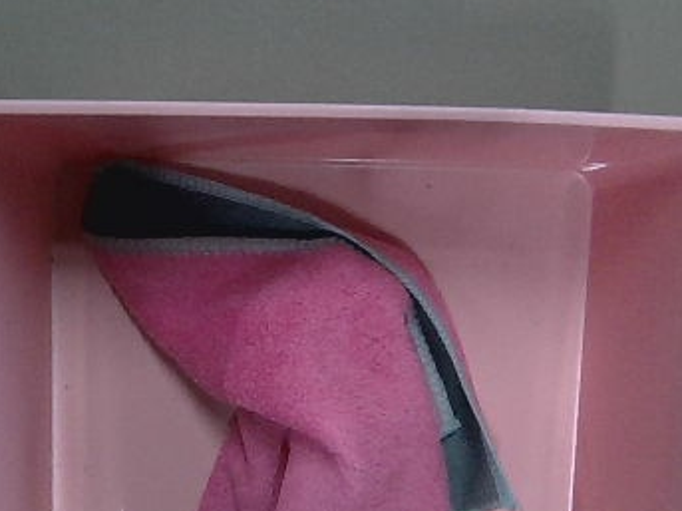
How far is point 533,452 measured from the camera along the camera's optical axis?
1.260 feet

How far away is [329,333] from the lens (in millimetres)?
344

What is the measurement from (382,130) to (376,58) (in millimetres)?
93

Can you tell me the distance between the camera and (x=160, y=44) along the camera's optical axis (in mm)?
385

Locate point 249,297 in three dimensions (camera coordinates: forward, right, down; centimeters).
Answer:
(34.7, -3.5, 1.6)

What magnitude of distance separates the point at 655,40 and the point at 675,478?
0.183m

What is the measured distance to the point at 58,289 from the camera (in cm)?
37.9

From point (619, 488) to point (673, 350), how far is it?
0.208ft

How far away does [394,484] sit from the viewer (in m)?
0.350

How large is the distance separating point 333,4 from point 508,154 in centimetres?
10.0

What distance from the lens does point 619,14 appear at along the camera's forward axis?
0.392 meters

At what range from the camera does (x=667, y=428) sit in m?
0.315

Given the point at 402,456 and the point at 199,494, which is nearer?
the point at 402,456

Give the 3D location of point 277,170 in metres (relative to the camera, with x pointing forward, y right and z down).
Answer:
(0.369, -0.026, -0.034)

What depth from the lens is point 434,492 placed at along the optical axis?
359mm

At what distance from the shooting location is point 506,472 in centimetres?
38.1

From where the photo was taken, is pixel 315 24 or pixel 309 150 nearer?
pixel 309 150

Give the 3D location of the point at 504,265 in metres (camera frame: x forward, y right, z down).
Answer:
(0.381, 0.066, 0.004)

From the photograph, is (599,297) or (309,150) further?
(599,297)

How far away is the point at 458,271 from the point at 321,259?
0.063 metres

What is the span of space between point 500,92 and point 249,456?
0.594 feet
